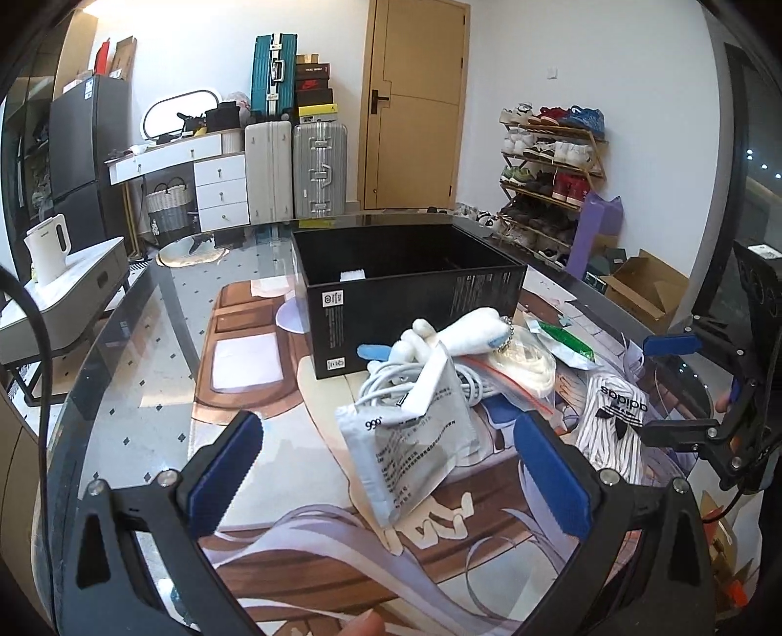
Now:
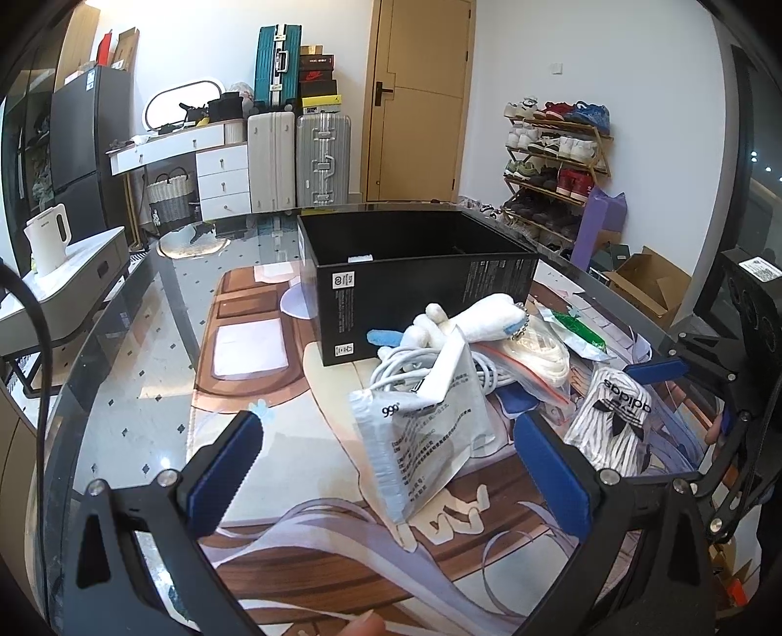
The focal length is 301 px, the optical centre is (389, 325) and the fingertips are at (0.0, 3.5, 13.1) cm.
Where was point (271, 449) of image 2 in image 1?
[267, 460]
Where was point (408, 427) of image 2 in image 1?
[392, 439]
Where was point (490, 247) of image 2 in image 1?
[480, 260]
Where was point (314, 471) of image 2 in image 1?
[307, 479]
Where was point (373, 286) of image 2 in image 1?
[362, 303]
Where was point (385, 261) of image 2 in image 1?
[373, 280]
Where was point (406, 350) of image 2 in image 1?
[393, 364]
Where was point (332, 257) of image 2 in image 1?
[323, 274]
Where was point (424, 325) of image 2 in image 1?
[411, 340]
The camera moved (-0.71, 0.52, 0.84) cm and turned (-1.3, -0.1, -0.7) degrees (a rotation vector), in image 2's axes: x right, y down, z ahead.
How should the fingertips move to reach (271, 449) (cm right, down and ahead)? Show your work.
Match in image 1: (267, 460)
Lens distortion: too large to triangulate
Depth by eye ≈ 14.6 cm
Right of the camera ≈ -6.5 cm
Down from the camera ≈ 6.8 cm
Offset = (right, down, depth) - fingertips = (-6.5, 6.8, 14.6) - (0.0, 3.5, 13.1) = (-6.5, 3.3, 1.5) cm
Would the fingertips close on that exact spot? no
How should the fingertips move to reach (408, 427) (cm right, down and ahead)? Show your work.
Match in image 1: (392, 439)
Lens distortion: small
Without the rotation = (392, 439) rotated by (1.3, 0.1, 0.7) degrees = (391, 431)
Shift in x = 391 - 408 = -17 px
Pixels from centre = 391 - 389 = 2 px
Depth = (focal length · move right - pixels from centre · move ahead) / shift = (301 · (-0.71) - 2 · 0.84) / (-17) = (-213.71 - 1.68) / (-17) = -215.39 / (-17) = 12.7 cm
Right of the camera ≈ 0.8 cm
Down from the camera ≈ 4.5 cm
Offset = (right, down, depth) - fingertips = (0.8, 4.5, 12.7) - (0.0, 3.5, 13.1) = (0.8, 1.0, -0.4) cm
Would the fingertips close on that exact spot? yes
